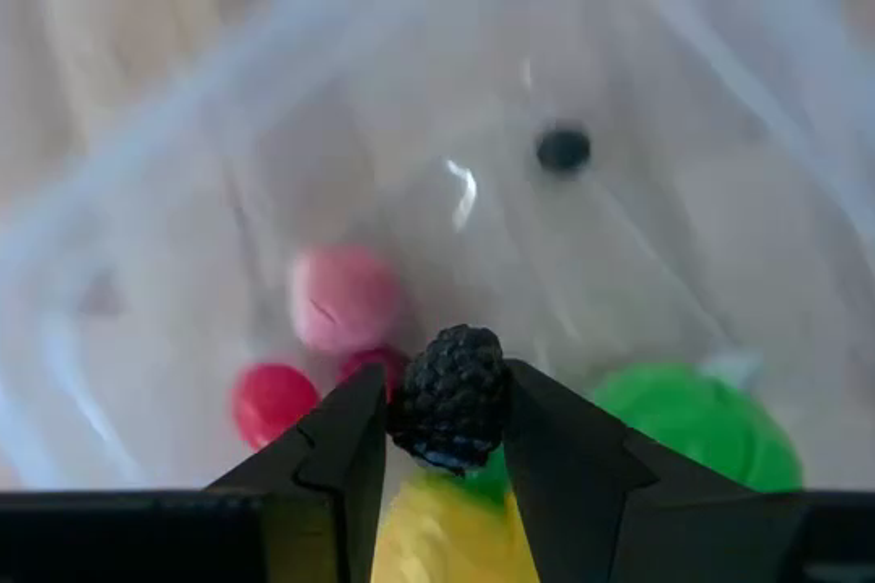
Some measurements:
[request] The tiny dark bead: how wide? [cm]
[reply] 1.7 centimeters
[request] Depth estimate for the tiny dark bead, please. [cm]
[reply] 16.2 centimeters
